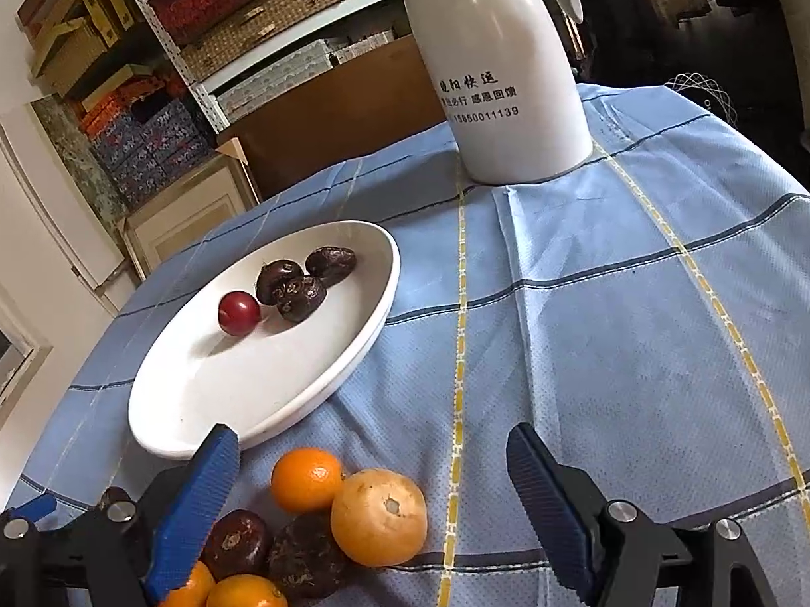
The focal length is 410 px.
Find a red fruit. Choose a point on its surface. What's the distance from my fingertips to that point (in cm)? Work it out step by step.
Where the fingertips would meet: pixel (377, 434), depth ≈ 12.9 cm
Red fruit: pixel (238, 313), depth ≈ 33.8 cm
Ahead = object depth - fingertip depth = 33.8 - 12.9 = 20.9 cm
Right of the fingertips ≈ -11.7 cm
Down from the fingertips ≈ -4.3 cm
Total distance = √(ahead² + right² + down²) = √(20.9² + (-11.7)² + (-4.3)²) = 24.3 cm
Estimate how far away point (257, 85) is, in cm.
109.2
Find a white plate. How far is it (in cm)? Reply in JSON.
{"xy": [253, 392], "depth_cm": 28.9}
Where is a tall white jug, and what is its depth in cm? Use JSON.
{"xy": [495, 47], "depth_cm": 27.4}
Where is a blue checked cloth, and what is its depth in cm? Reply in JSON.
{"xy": [637, 347], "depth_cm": 17.8}
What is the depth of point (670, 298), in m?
0.186
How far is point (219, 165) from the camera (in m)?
1.178
